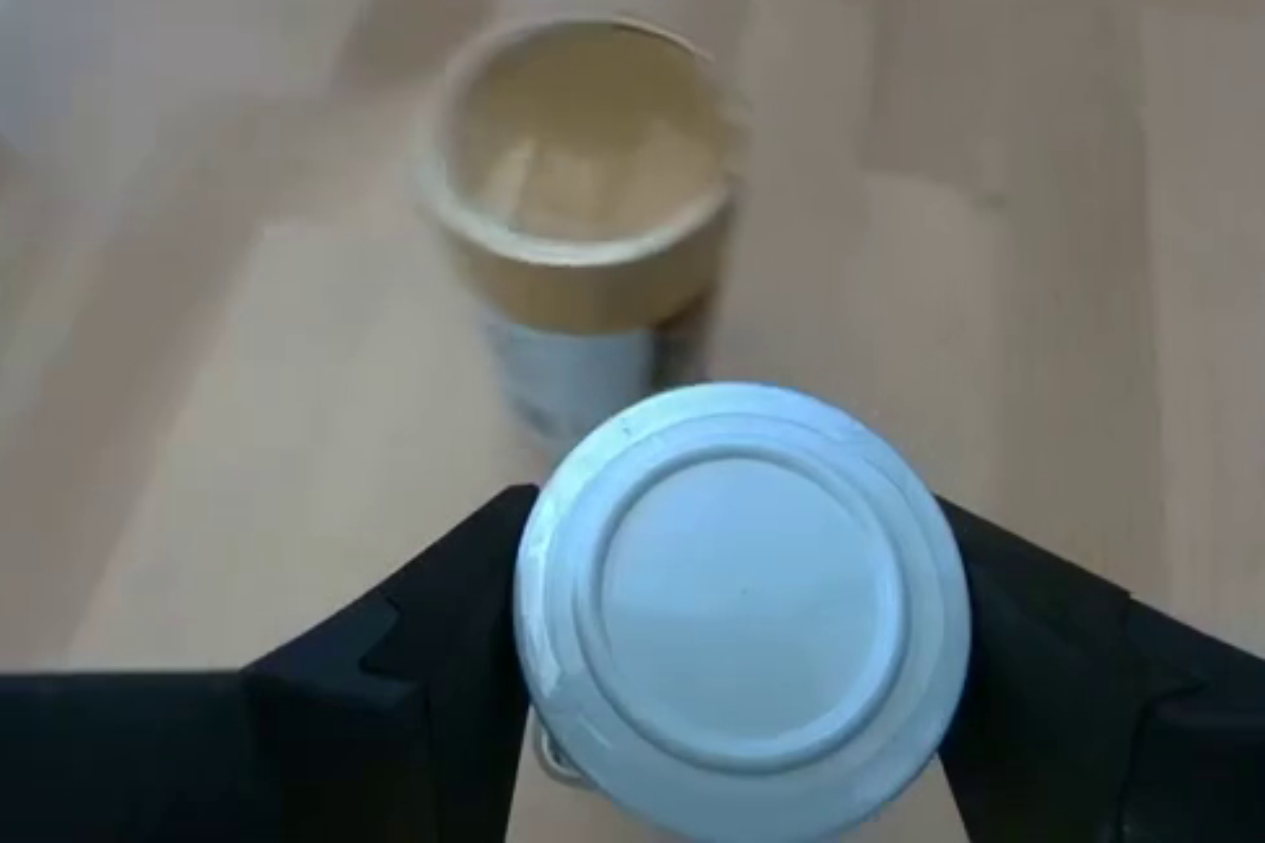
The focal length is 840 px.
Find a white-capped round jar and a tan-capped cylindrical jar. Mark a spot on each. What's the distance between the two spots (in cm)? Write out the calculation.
White-capped round jar: at (742, 595), depth: about 7.8 cm
Tan-capped cylindrical jar: at (587, 141), depth: about 15.9 cm
Gap across the image: about 6.8 cm
Depth gap = 15.9 - 7.8 = 8.1 cm
Straight-line distance = sqrt(gap across the image^2 + depth gap^2) = sqrt(6.8^2 + 8.1^2) = 10.6 cm
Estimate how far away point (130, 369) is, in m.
0.259
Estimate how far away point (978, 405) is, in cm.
24.9
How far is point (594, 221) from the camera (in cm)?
15.3
